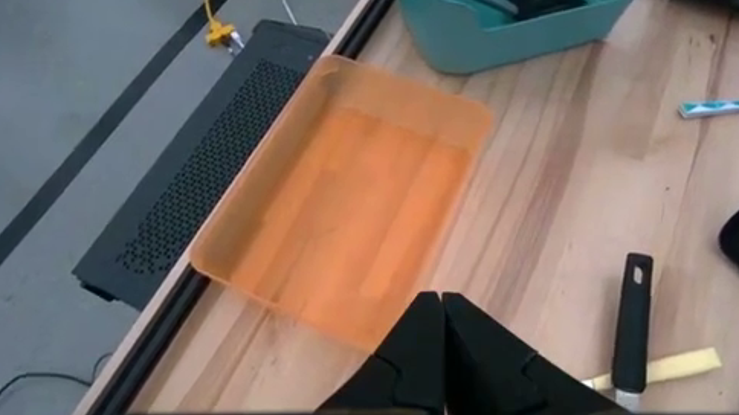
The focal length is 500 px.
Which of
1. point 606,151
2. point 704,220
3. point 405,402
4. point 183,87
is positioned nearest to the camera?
point 405,402

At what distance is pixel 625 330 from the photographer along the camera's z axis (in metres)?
0.399

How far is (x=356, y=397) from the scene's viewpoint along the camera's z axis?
0.062 metres

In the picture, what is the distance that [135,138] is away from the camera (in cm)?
163.4

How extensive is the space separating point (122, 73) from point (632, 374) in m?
1.843

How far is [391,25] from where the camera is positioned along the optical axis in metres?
0.617

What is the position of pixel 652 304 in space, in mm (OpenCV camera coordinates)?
(260, 89, 435)

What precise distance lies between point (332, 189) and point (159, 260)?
305 millimetres

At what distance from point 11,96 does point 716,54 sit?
2.019 metres

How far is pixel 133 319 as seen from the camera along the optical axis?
1353 millimetres

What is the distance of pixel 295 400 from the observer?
0.419 m

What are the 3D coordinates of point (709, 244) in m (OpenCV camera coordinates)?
(0.330, 0.036, 0.457)

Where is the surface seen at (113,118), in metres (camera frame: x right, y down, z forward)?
(-0.838, -0.291, 1.679)

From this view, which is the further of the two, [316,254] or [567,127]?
[567,127]

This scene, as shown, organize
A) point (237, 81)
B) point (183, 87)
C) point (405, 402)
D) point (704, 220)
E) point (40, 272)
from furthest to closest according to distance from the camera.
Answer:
1. point (183, 87)
2. point (40, 272)
3. point (237, 81)
4. point (704, 220)
5. point (405, 402)

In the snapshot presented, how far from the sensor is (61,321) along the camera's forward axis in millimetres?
1360

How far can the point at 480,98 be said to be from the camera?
0.558 metres

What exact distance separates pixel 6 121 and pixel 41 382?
91.7 centimetres

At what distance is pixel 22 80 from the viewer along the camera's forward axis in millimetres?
1786

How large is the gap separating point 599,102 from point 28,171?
1.694 metres

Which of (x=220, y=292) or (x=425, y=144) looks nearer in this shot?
(x=220, y=292)

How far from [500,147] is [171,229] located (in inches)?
17.95

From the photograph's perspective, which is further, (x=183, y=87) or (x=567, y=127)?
(x=183, y=87)
